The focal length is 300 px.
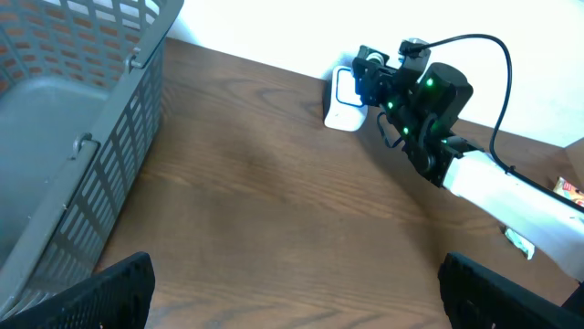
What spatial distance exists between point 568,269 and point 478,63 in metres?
0.532

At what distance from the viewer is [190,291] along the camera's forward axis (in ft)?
1.475

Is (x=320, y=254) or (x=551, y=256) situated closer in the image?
(x=551, y=256)

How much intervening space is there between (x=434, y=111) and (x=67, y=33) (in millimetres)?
556

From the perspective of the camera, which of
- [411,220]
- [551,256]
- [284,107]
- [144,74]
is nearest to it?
[144,74]

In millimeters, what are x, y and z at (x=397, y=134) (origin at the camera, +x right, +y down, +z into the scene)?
(257, -74, 738)

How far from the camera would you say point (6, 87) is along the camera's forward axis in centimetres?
47.6

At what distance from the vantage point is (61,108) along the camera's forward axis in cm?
50.4

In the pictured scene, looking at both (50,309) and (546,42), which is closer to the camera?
(50,309)

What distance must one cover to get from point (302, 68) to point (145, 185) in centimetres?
44.5

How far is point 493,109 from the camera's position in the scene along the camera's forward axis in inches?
31.69

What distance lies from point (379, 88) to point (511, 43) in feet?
1.190

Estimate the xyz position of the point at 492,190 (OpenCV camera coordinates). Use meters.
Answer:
(0.248, 0.032, 0.368)

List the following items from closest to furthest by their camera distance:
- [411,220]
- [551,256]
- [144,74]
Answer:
[144,74], [551,256], [411,220]

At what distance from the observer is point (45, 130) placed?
480mm

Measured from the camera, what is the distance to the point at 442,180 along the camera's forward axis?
1.387ft

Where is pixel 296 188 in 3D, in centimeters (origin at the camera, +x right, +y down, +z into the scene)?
(0.4, 4.7, 58.4)

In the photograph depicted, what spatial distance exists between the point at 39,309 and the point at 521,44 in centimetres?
84.3

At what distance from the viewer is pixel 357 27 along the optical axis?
628 millimetres

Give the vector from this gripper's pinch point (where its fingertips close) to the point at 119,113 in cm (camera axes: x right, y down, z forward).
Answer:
(-15.4, -7.9, 16.5)

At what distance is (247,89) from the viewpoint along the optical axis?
0.669 meters

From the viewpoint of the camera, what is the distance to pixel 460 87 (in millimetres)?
402

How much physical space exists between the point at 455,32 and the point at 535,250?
0.535 metres

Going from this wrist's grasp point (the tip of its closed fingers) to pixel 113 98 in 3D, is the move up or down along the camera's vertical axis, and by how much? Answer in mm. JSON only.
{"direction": "up", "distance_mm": 93}

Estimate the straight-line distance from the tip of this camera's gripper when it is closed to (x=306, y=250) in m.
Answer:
0.453

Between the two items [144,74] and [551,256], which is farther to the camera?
[551,256]

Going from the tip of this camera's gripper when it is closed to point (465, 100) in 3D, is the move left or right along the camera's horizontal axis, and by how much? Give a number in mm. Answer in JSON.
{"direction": "right", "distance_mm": 246}
